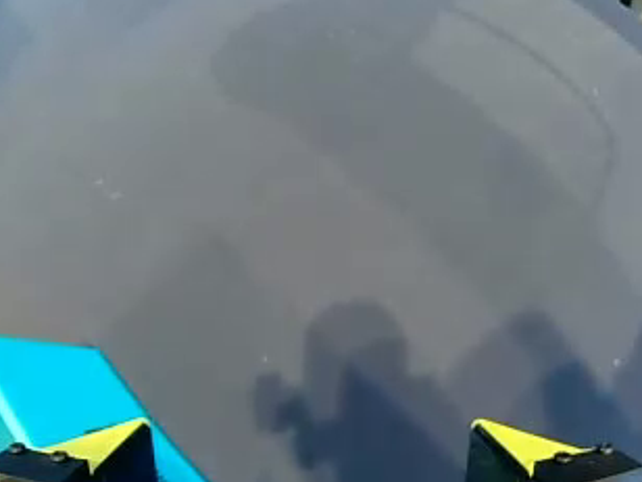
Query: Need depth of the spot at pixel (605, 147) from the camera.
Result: 32.9 cm
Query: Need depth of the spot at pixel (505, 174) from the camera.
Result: 33.2 cm
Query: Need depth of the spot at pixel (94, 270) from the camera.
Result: 35.0 cm
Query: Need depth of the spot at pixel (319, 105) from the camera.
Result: 36.7 cm
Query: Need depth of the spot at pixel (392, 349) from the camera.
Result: 30.6 cm
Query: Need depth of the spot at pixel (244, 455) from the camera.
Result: 29.5 cm
